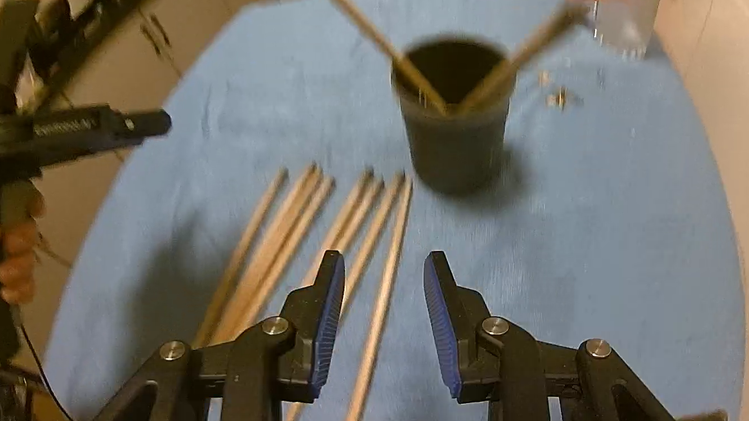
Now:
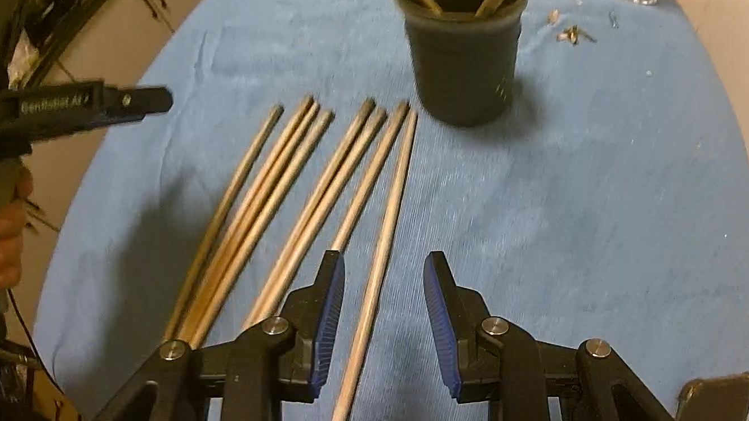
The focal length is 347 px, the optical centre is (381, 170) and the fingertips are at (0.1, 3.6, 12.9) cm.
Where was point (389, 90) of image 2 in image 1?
[387, 158]
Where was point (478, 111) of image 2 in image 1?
[468, 180]
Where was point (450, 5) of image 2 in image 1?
[443, 84]
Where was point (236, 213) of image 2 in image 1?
[246, 271]
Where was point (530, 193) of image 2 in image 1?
[515, 258]
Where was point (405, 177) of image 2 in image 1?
[400, 243]
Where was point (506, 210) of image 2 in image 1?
[492, 274]
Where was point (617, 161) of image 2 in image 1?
[598, 223]
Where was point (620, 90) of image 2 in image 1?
[604, 152]
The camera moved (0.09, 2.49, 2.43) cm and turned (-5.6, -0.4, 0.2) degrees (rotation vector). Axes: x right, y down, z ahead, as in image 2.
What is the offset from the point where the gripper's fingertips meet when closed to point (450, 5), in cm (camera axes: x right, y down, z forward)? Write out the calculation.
In image 1: (443, 84)
Lens distortion: too large to triangulate
Depth by eye ≈ 22.3 cm
Right of the camera ≈ 4.9 cm
Down from the camera ≈ -11.7 cm
Offset = (right, down, depth) - fingertips = (4.9, -11.7, 22.3) - (0.1, 3.6, 12.9) = (4.8, -15.3, 9.4) cm
Between the fingers? no
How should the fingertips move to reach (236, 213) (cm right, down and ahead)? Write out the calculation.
In image 1: (246, 271)
Lens distortion: too large to triangulate
Depth by eye ≈ 24.6 cm
Right of the camera ≈ -10.9 cm
Down from the camera ≈ 3.2 cm
Offset = (right, down, depth) - fingertips = (-10.9, 3.2, 24.6) - (0.1, 3.6, 12.9) = (-11.0, -0.4, 11.7) cm
Between the fingers? no
